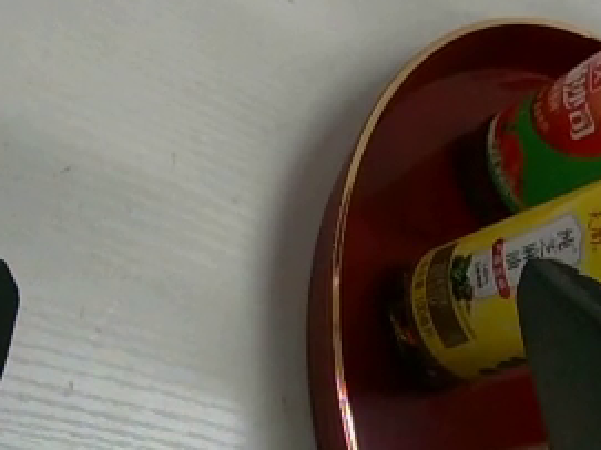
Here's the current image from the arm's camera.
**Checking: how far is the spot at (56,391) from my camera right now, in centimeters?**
22.2 centimeters

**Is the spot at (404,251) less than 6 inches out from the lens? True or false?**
False

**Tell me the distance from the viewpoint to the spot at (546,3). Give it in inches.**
16.3 inches

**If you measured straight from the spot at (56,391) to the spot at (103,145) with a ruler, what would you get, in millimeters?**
73 millimeters

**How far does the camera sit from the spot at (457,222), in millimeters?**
322 millimeters

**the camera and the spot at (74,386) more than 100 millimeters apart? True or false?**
True

